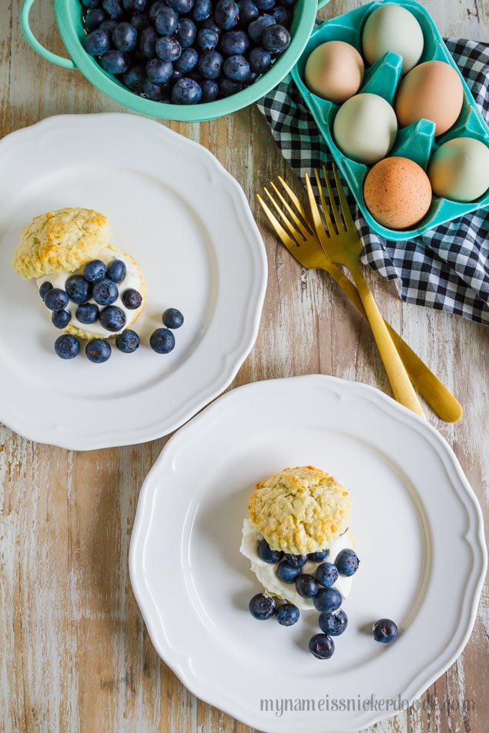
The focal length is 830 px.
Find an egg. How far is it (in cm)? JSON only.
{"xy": [430, 95], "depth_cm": 49.9}
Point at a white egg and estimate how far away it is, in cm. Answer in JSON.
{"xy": [365, 128], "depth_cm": 49.9}
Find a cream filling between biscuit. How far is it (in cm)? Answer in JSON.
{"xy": [271, 569], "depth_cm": 49.2}
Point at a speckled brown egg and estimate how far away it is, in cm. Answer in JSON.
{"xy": [397, 193], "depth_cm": 49.4}
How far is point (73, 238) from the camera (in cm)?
48.6
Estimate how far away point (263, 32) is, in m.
0.474
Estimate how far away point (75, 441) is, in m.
0.510
